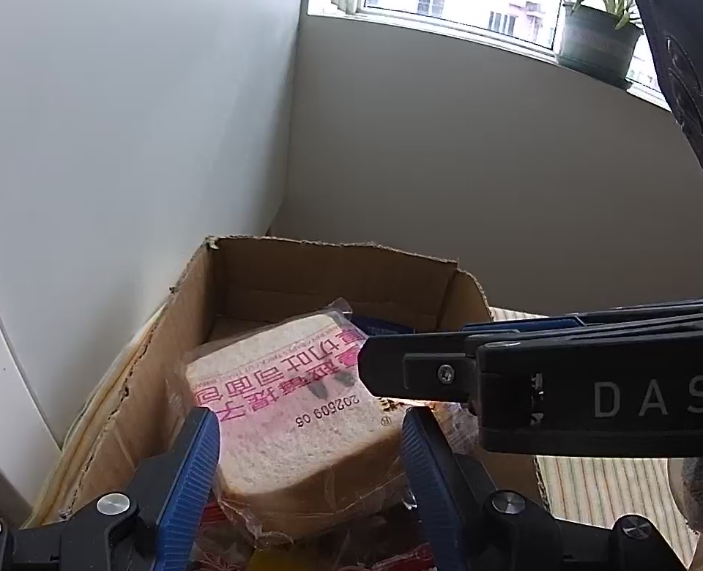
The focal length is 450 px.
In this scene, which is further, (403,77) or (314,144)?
(314,144)

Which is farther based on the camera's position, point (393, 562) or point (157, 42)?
point (157, 42)

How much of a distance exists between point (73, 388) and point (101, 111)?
140 mm

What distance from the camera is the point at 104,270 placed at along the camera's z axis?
21.5 centimetres

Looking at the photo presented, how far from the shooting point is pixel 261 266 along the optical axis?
280mm

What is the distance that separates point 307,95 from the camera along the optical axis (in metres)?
0.663

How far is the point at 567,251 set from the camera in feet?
2.531

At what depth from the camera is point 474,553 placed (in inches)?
2.62

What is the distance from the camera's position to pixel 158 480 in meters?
0.081

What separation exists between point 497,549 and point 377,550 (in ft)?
0.348

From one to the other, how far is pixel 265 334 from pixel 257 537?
0.102 metres

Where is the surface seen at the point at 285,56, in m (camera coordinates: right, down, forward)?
(-0.085, -0.318, 0.564)

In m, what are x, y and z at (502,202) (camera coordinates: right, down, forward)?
(0.260, -0.142, 0.735)

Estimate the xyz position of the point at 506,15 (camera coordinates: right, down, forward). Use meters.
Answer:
(0.512, -0.859, 1.196)

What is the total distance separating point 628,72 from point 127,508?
87.3 cm

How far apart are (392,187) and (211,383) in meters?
0.610

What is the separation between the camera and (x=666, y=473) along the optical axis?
236mm

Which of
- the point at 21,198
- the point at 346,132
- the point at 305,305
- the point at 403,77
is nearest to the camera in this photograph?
the point at 21,198

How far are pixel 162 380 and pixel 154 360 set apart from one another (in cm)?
1.5

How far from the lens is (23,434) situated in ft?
0.470

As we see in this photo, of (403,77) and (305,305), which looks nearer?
(305,305)

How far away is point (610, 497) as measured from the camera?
0.219 meters

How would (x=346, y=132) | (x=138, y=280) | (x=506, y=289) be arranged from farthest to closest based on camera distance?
(x=506, y=289) → (x=346, y=132) → (x=138, y=280)
